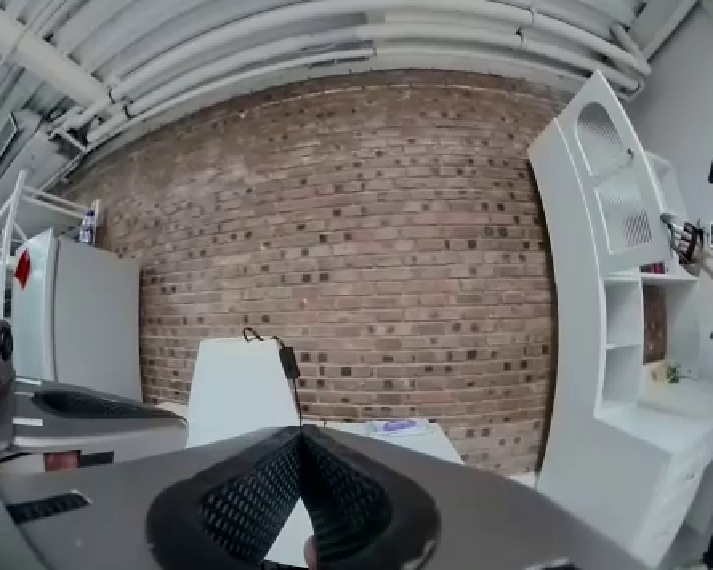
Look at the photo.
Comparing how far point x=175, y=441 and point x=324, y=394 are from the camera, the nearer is point x=175, y=441.
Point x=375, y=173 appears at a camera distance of 1.11m.
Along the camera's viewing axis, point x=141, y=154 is 1.20m out.
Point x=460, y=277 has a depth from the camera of 1.04m.
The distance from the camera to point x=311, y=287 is 1.05m.
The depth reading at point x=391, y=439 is 0.70m.
